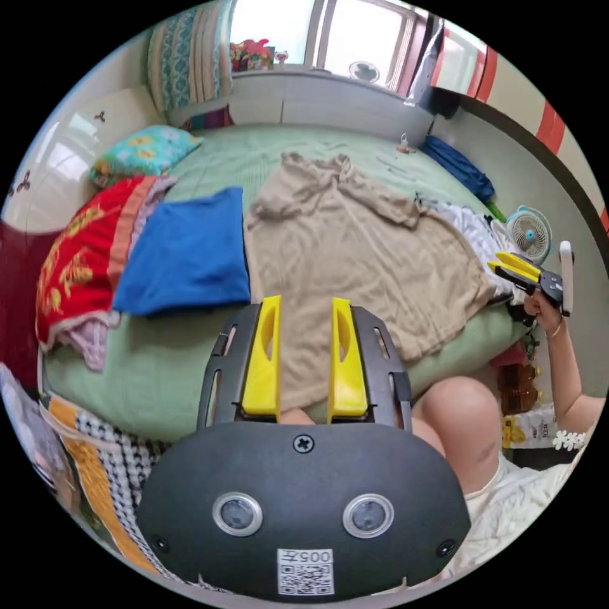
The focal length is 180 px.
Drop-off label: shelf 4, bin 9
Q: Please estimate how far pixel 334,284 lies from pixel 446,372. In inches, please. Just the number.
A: 13.2
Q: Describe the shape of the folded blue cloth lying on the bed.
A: roughly rectangular
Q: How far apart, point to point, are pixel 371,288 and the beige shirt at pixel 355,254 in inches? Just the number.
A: 3.5
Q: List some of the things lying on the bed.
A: beige garment, blue cloth, red cloth, pillow
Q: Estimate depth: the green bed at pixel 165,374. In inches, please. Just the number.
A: 9.9
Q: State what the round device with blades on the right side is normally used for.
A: blowing air to cool
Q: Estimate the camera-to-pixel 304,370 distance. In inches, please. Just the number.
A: 11.4
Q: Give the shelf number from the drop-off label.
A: shelf 4
